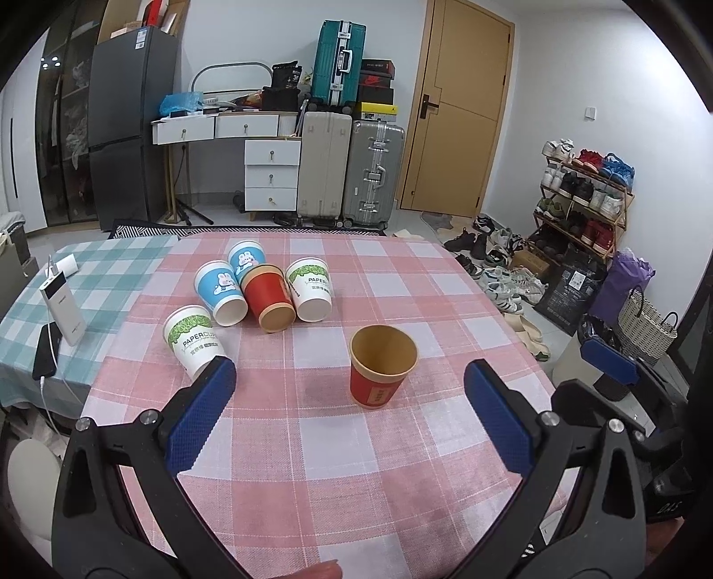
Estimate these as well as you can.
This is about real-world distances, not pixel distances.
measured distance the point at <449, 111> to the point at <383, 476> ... 2.64m.
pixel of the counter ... <401, 468>
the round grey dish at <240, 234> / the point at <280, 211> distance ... Not in this picture.
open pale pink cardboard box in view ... No.
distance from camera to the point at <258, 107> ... 1.48m.
